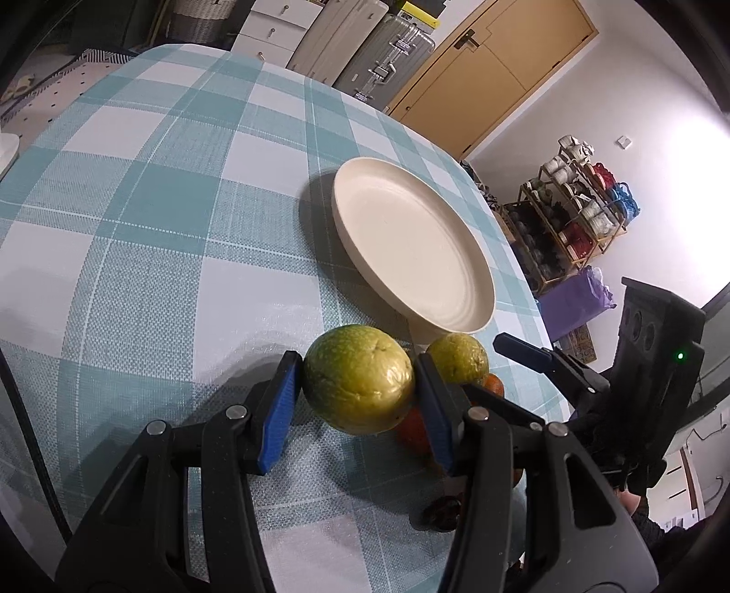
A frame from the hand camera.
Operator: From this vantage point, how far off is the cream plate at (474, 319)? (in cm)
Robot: 24.8
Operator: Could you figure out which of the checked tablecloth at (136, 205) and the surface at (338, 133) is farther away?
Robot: surface at (338, 133)
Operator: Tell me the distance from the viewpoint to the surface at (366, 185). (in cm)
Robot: 26.5
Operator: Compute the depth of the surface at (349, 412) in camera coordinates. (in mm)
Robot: 97
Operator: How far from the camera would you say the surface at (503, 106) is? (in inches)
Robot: 73.8
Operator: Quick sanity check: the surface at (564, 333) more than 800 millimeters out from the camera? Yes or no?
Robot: Yes.
